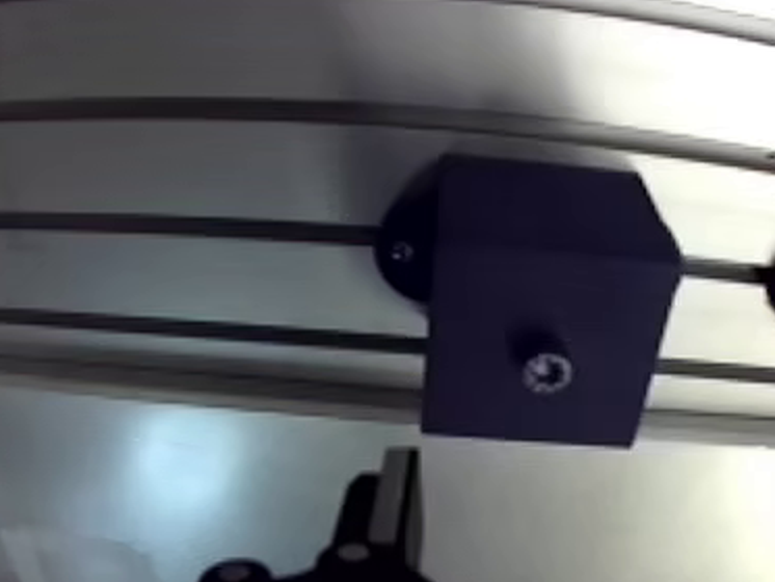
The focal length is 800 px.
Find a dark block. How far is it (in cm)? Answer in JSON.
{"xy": [555, 267], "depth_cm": 23.4}
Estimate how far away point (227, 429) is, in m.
0.346
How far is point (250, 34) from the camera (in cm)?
25.3
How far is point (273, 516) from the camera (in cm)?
38.2
